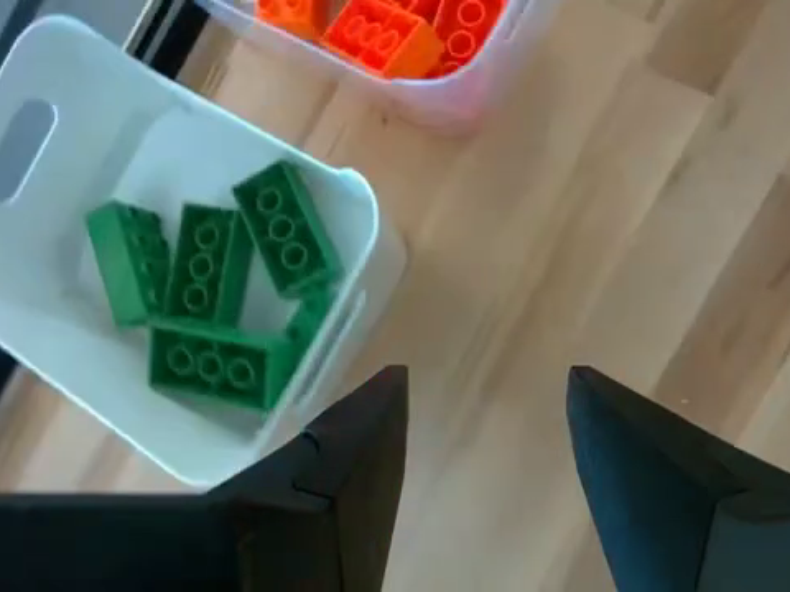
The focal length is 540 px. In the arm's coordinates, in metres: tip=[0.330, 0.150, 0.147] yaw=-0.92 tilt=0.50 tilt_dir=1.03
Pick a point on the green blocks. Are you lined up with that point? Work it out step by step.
Green blocks: pixel (214, 288)
Where the gripper would land: (533, 374)
Error right in the image ~ -0.162 m
Error up in the image ~ 0.044 m
Image right, in the arm's axes = (cos(yaw), sin(yaw)) = (cos(-0.92), sin(-0.92)) = (0.606, -0.796)
Image up, in the arm's axes = (-sin(yaw), cos(yaw)) = (0.796, 0.606)
Move = error right * image right + error up * image up = -0.162 * (0.606, -0.796) + 0.044 * (0.796, 0.606) = (-0.063, 0.156) m
New position = tip + move = (0.330, 0.150) + (-0.063, 0.156) = (0.267, 0.306) m
Distance to move = sqrt((-0.063)**2 + 0.156**2) = 0.168 m
Lined up (within 0.02 m)? 0.168 >= 0.02, so no
